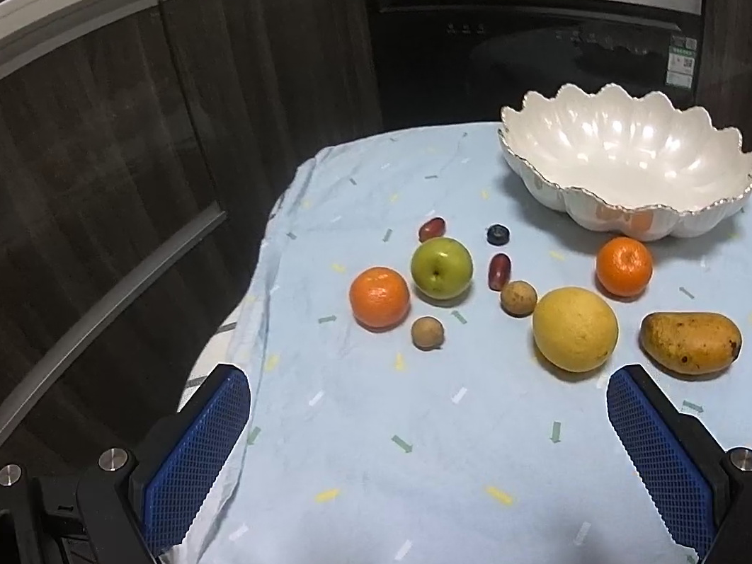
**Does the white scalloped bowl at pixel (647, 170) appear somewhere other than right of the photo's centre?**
no

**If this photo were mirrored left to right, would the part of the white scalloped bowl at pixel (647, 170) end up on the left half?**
yes

